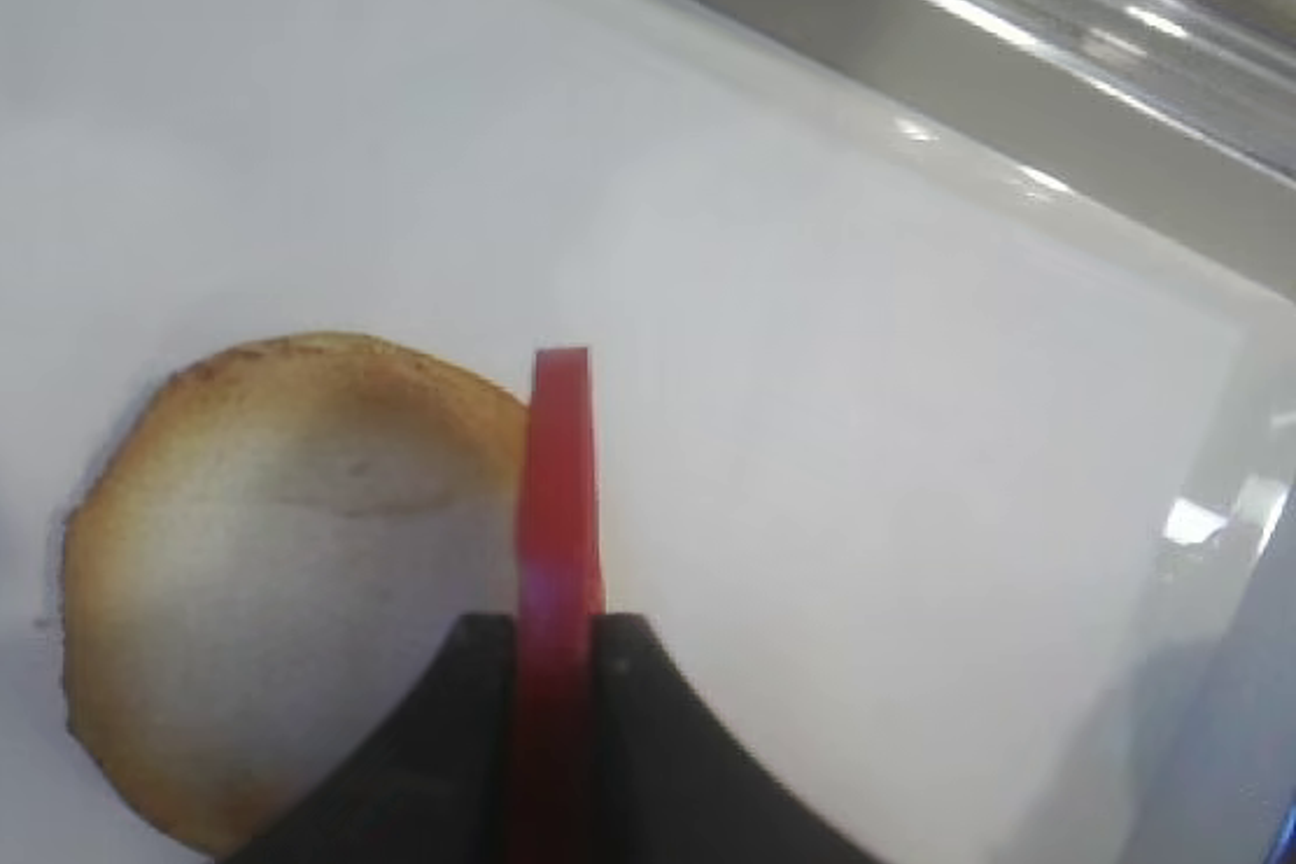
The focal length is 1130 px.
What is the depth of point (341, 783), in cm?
8.3
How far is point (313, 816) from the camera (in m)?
0.078
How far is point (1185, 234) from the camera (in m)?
0.223
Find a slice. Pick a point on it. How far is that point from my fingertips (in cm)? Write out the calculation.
Where the fingertips would meet: at (552, 700), depth ≈ 12.2 cm
Slice: at (299, 515), depth ≈ 19.5 cm
Forward = object depth − fingertip depth = 19.5 − 12.2 = 7.3 cm
Right of the fingertips ≈ -4.4 cm
Down from the fingertips ≈ -1.7 cm
Total distance = √(forward² + right² + down²) = √(7.3² + (-4.4)² + (-1.7)²) = 8.7 cm
